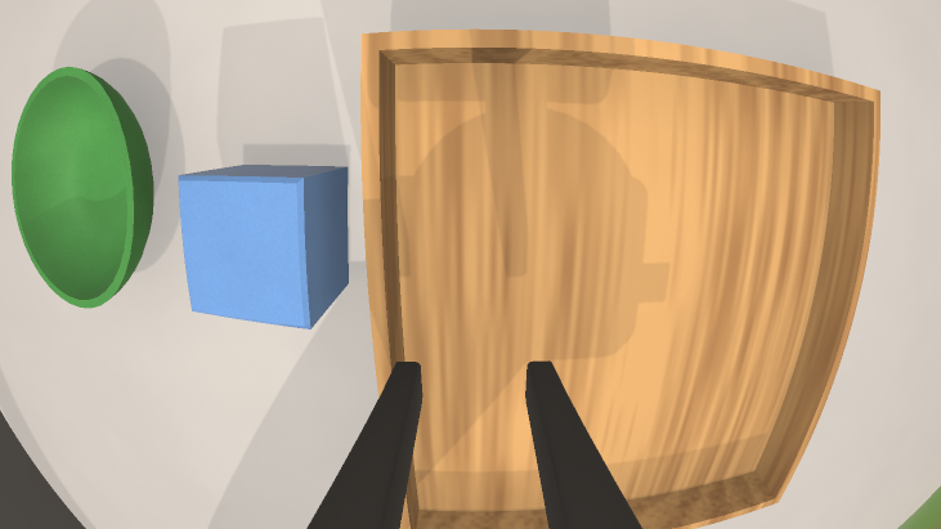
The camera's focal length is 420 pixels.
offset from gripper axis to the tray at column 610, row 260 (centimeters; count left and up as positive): -4.0, 2.6
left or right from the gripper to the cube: left
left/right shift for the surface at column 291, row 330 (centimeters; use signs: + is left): 6.0
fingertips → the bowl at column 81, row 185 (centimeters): 16.2
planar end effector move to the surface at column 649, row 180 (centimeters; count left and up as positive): -5.1, 5.0
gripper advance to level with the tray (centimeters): 2.1
